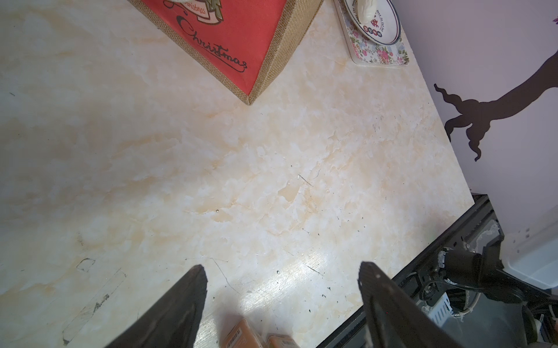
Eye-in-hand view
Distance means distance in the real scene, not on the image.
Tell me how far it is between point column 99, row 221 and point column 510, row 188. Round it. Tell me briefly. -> About 37 inches, straight-line.
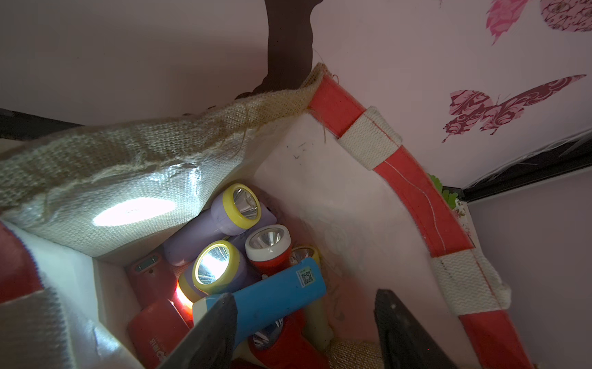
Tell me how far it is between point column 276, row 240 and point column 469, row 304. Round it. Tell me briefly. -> About 7 inches, straight-line.
